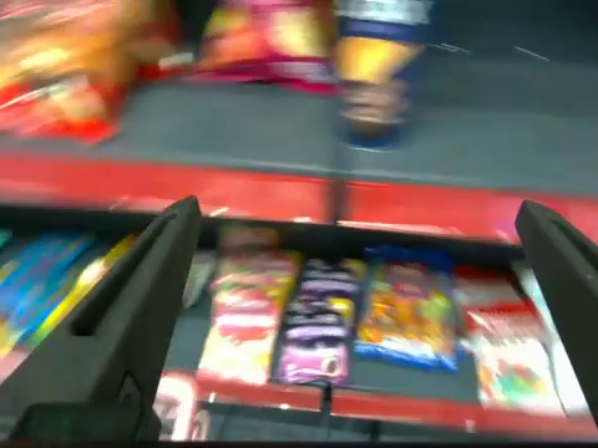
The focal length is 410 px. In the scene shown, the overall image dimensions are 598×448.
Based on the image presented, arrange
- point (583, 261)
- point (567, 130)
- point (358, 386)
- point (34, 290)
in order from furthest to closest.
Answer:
point (34, 290)
point (358, 386)
point (567, 130)
point (583, 261)

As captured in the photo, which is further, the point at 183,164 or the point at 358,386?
the point at 358,386

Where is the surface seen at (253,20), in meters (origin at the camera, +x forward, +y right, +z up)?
(0.448, -0.047, 0.217)

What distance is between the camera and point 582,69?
0.517 m

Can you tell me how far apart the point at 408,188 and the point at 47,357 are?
11.86 inches

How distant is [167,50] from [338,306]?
0.465 meters

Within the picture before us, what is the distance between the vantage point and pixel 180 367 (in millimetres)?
670

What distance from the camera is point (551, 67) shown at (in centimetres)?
52.3

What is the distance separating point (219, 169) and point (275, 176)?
49mm

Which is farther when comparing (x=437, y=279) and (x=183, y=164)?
(x=437, y=279)

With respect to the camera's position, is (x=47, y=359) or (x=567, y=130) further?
(x=567, y=130)

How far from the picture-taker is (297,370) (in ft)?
2.106

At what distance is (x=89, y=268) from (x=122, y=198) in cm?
51.7

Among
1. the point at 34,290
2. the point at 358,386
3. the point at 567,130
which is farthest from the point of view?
the point at 34,290

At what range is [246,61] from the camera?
18.49 inches

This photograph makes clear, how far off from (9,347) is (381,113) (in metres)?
0.740

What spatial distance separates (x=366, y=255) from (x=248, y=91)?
40.6 centimetres

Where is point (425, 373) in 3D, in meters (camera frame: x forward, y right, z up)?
(0.638, 0.203, -0.239)

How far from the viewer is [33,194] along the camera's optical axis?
406 mm

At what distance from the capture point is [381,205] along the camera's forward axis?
13.67 inches

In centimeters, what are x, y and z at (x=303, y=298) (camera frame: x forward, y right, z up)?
(73.2, 1.1, -13.1)

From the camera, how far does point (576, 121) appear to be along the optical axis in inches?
16.51

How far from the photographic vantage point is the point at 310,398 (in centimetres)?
63.0
